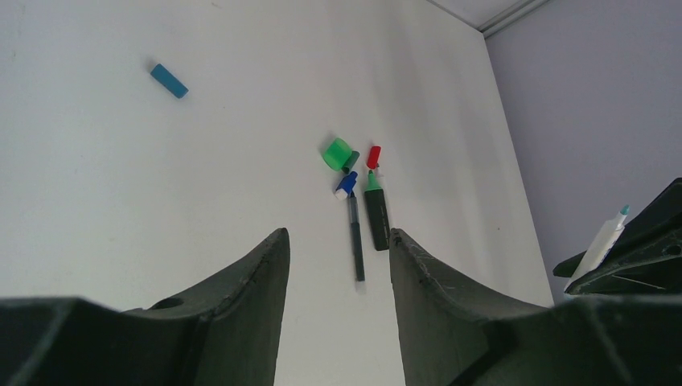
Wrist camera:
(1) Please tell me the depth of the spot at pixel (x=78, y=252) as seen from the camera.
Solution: 9 in
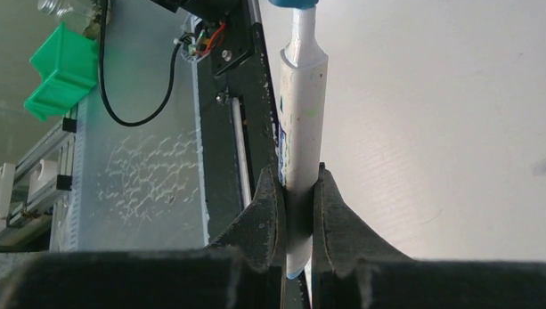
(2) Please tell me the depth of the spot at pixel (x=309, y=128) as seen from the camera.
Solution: 4 in
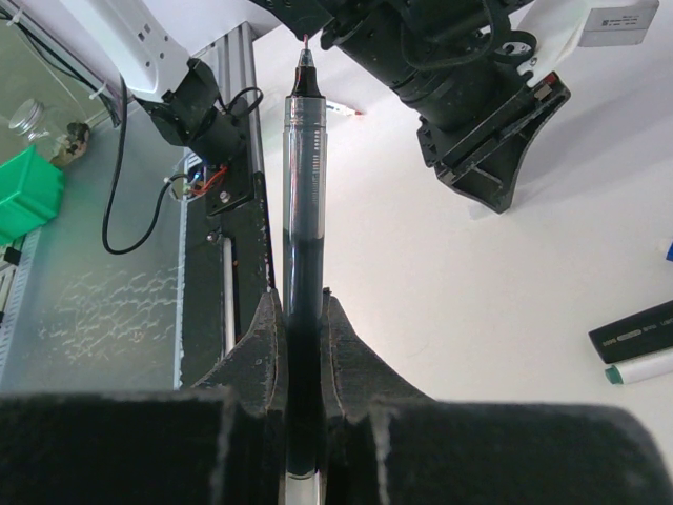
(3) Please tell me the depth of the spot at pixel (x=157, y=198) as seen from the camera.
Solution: 26 in
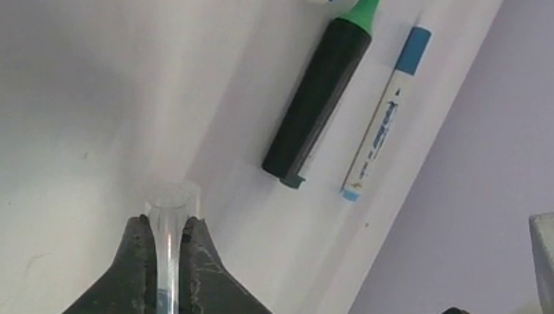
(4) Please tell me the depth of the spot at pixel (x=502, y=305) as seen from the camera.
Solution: 29 in
